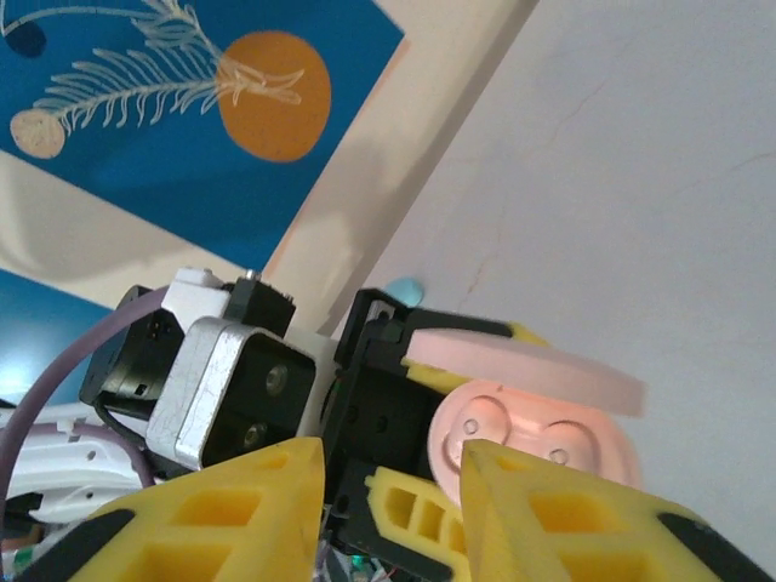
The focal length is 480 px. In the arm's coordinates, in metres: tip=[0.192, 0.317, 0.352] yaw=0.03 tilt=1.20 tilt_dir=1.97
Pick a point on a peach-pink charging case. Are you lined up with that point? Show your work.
Peach-pink charging case: at (540, 415)
Spot straight below the gripper: (758, 570)
Gap right in the picture ≈ 0.011 m, after correcting for the viewing angle (in raw pixels, the point is left of the landing spot)
Gap up in the picture ≈ 0.019 m
Picture right, in the arm's axes = (cos(yaw), sin(yaw)) = (cos(0.03), sin(0.03)) = (1.000, 0.030)
Picture up, in the arm's axes = (-sin(yaw), cos(yaw)) = (-0.030, 1.000)
Move = gap right × picture right + gap up × picture up = 0.011 × (1.000, 0.030) + 0.019 × (-0.030, 1.000) = (0.010, 0.019) m
Goal = tip + move = (0.192, 0.317) + (0.010, 0.019) = (0.202, 0.336) m
Distance to move = √(0.010² + 0.019²) = 0.021 m
Lined up (within 0.02 m)? 0.021 ≥ 0.02, so no
